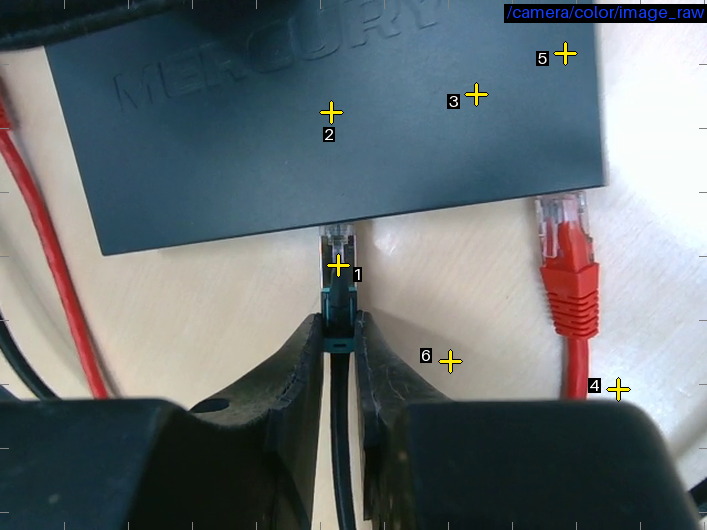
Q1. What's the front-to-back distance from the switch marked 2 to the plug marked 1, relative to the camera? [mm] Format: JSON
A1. {"estimate_mm": 26}

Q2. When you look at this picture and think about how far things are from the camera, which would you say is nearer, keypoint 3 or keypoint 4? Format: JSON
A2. {"estimate": "keypoint 3"}

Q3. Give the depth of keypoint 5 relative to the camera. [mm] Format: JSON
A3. {"estimate_mm": 99}

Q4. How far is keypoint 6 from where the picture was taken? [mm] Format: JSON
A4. {"estimate_mm": 148}

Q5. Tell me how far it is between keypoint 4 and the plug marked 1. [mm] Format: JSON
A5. {"estimate_mm": 95}

